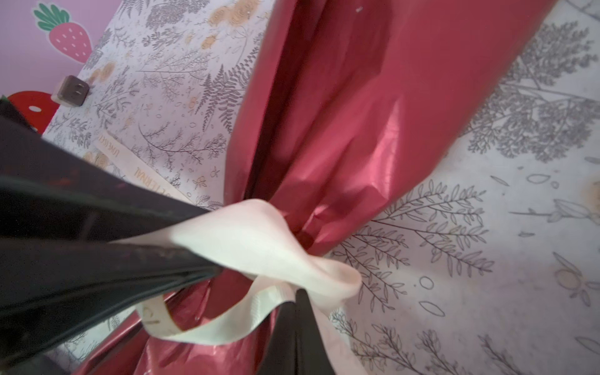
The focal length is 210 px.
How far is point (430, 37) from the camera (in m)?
0.091
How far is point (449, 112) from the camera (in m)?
0.095
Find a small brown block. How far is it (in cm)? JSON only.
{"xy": [72, 91], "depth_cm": 34.4}
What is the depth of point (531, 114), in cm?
11.5
